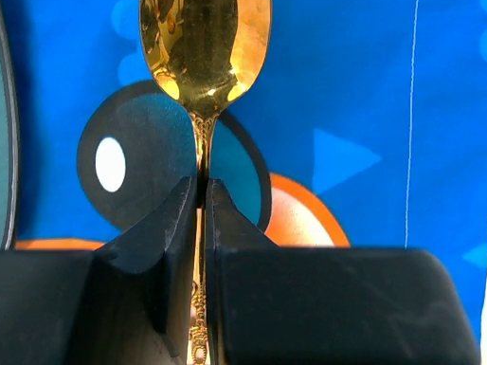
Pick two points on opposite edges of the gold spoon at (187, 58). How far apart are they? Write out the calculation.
True size ≈ 3.6 cm
Edges: (145, 58), (264, 58)
Apparent size = 264 − 145 = 119 px
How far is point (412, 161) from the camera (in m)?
0.168
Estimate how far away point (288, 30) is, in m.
0.151
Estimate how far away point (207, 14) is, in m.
0.097
